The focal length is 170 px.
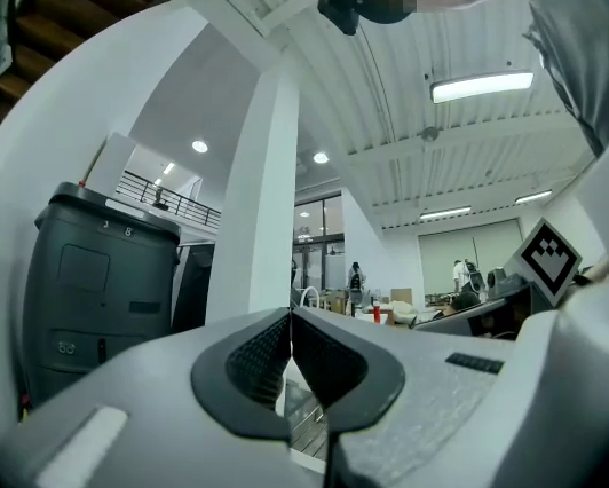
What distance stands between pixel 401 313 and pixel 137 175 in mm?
8534

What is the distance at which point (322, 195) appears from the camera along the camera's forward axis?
6612 millimetres

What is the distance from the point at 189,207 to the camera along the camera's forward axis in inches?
203.50

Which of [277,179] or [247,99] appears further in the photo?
[247,99]

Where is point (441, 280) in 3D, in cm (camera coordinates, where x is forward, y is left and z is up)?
(485.3, -443.7, -125.5)

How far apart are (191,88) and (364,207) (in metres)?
4.647

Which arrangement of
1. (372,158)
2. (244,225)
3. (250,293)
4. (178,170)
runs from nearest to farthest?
(250,293)
(244,225)
(372,158)
(178,170)

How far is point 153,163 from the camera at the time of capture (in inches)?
154.84

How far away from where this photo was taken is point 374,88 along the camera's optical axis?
4.114ft

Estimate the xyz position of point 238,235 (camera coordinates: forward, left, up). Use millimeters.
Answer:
(573, 228, 27)

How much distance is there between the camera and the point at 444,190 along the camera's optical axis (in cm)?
311.8

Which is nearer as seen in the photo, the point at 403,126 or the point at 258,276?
the point at 258,276

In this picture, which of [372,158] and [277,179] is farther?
[372,158]

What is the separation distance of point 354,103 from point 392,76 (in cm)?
48.0

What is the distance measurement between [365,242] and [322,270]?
74.20 inches

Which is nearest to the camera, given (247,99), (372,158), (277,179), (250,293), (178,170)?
(250,293)

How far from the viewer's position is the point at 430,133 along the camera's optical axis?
132.0 centimetres

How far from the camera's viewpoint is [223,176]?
5.622 metres

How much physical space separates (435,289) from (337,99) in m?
6.020

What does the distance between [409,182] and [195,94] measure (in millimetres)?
4950

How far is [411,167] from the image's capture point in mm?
2509

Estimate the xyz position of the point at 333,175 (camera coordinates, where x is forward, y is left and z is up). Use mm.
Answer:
(6115, -1114, 2536)

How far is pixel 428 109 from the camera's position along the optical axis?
54.03 inches
